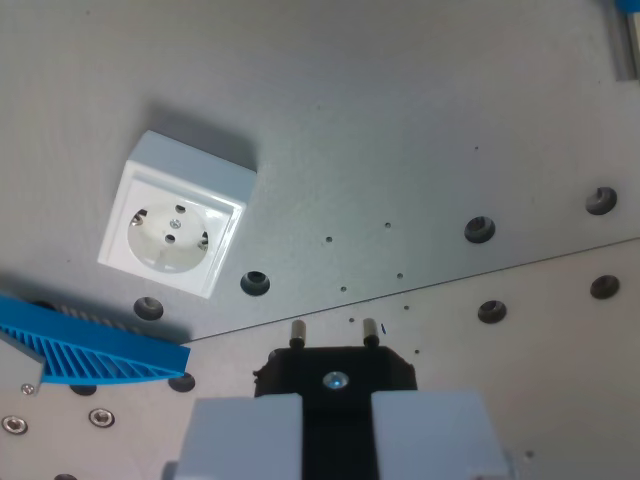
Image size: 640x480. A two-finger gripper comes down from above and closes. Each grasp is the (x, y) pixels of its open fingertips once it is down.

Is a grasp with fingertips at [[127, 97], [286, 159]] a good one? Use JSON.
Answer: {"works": false, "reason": "misses"}

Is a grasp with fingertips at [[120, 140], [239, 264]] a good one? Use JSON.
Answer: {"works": true}

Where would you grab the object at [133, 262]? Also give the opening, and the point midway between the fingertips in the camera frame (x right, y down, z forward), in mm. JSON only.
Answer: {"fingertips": [[102, 181], [252, 237]], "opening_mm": 82, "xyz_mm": [-77, -15, 330]}

